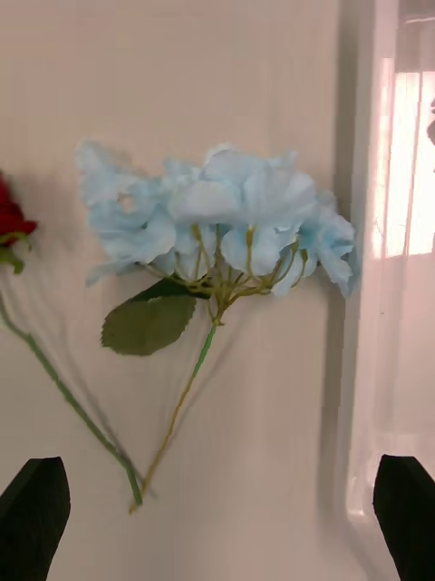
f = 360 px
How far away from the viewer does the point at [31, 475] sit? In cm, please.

8.6

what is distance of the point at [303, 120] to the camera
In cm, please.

23.9

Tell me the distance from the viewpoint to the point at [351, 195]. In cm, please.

24.0

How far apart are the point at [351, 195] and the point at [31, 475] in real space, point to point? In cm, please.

23.4

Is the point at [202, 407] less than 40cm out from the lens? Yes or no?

Yes

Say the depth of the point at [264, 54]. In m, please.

0.237

